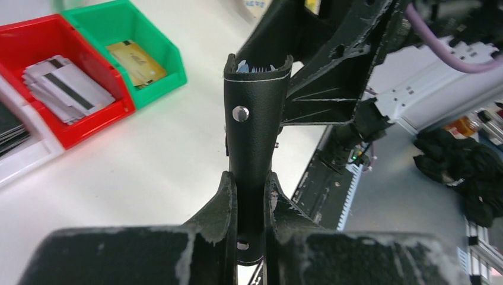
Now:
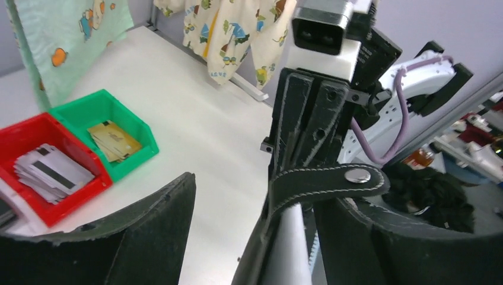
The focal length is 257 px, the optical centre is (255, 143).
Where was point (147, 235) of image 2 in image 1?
on the gripper
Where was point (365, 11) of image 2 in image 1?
out of view
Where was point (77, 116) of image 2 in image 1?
[95, 27]
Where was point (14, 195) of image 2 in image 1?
[25, 104]
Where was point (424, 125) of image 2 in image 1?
[481, 89]
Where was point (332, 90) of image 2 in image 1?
moved
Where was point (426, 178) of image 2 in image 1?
[466, 148]
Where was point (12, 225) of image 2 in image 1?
[25, 141]
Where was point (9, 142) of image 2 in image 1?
[16, 45]
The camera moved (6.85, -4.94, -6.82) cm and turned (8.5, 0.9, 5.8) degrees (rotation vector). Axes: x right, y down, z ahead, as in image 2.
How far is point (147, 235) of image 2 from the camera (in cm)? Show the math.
In image 1: it moves with the camera, so can't triangulate
Depth ≈ 8.1 cm
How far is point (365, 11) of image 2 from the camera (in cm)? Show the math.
In image 1: out of view, so can't triangulate
Depth ≈ 18.1 cm
